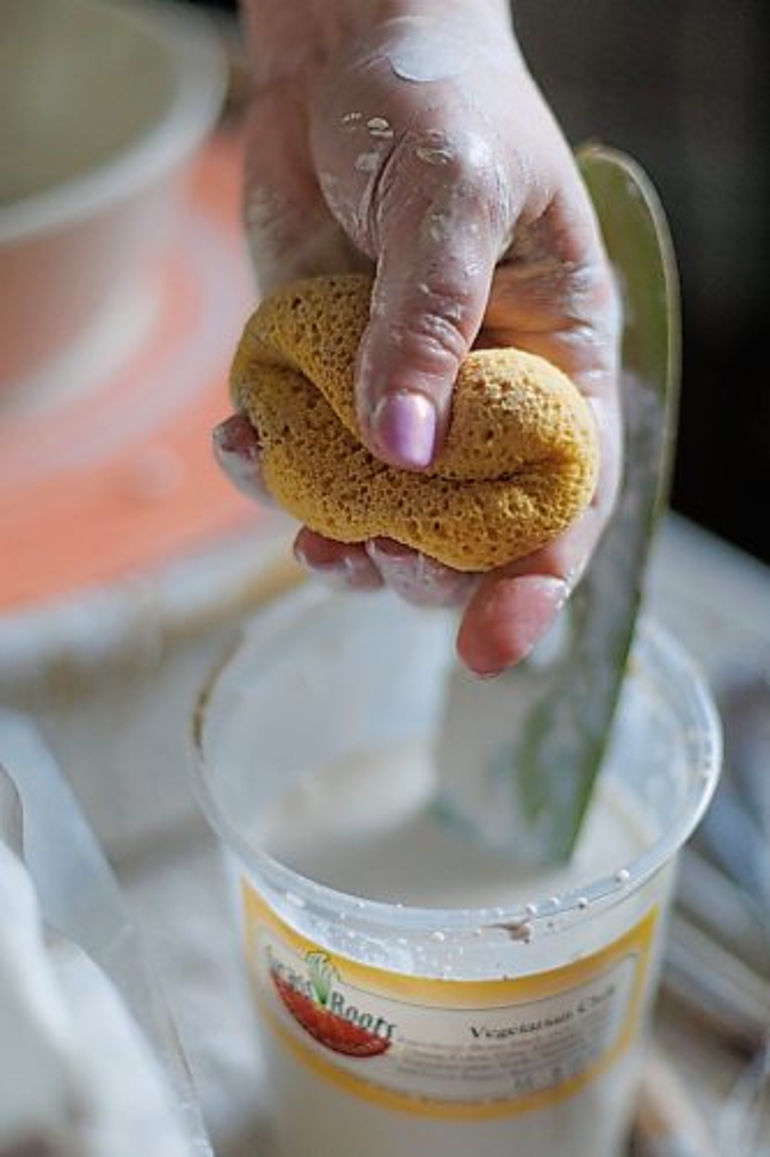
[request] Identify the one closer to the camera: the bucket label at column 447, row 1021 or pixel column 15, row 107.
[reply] bucket label at column 447, row 1021
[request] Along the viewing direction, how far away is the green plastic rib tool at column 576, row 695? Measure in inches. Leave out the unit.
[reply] 25.0
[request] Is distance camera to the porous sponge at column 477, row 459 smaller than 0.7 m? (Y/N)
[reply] Y
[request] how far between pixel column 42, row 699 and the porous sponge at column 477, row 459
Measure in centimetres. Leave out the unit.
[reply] 23.0
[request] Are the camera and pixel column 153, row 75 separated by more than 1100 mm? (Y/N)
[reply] N
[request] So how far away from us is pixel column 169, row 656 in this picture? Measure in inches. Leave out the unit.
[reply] 28.5
